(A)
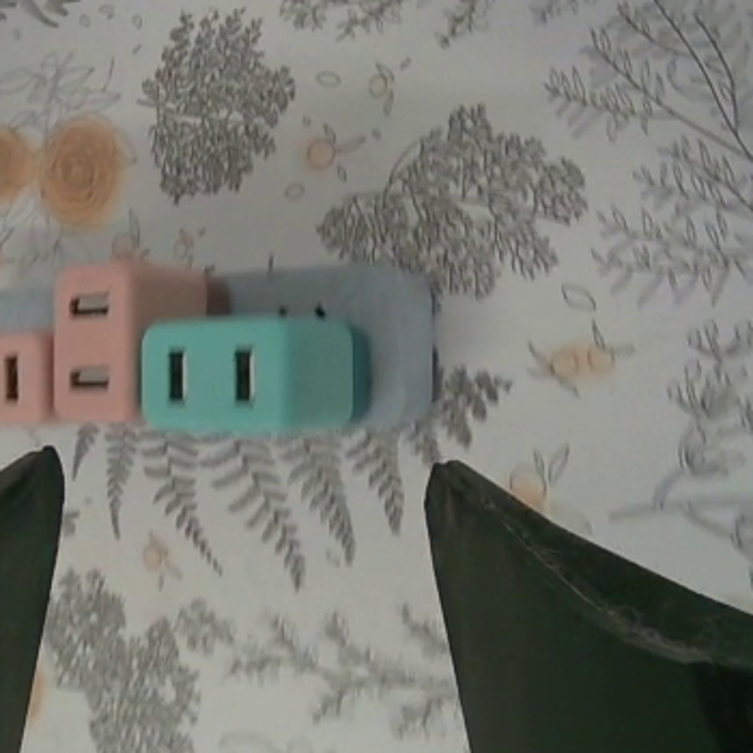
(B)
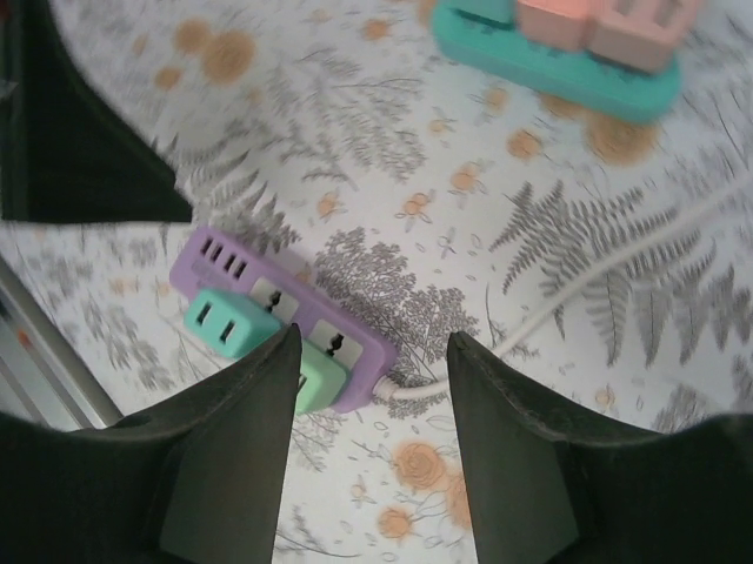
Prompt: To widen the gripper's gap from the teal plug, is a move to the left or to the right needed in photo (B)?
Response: right

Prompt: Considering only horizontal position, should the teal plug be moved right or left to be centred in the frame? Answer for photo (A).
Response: right

